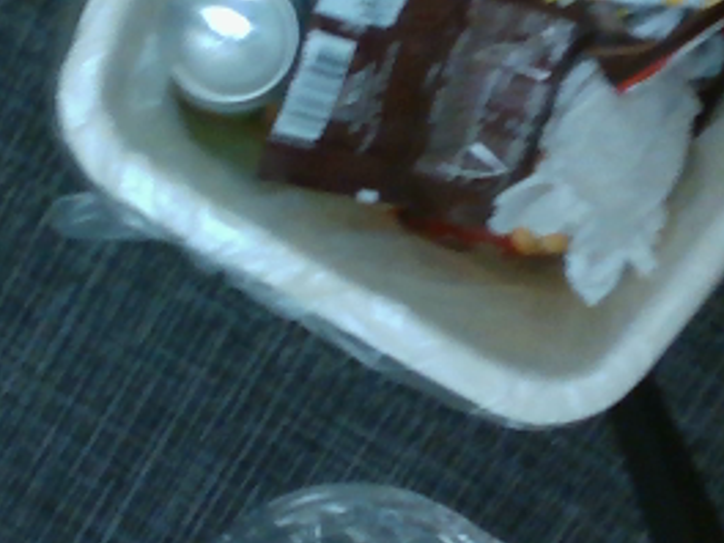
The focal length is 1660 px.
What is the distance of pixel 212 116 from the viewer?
25.50 inches

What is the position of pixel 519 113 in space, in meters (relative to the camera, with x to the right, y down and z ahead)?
(0.058, -0.059, 0.629)

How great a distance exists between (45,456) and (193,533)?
0.385 ft

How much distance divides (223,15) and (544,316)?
0.533 ft

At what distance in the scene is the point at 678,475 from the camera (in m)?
0.641

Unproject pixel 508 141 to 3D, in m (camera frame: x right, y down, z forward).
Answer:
(0.054, -0.049, 0.628)

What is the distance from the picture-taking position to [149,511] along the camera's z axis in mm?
1164

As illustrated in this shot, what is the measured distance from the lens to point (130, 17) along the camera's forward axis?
1.873 ft

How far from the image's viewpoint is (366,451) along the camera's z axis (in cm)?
114.0

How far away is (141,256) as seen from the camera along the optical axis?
3.660 feet

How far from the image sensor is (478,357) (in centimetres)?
58.6

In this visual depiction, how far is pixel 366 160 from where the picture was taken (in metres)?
0.634

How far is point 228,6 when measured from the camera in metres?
0.615

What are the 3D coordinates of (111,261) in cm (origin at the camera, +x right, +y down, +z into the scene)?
(-16.9, -0.6, 111.7)

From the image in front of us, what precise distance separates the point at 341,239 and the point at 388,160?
4.3cm

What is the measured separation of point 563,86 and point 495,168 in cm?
4.1

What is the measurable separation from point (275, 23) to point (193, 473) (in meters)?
0.591

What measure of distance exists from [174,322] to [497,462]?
0.236 m
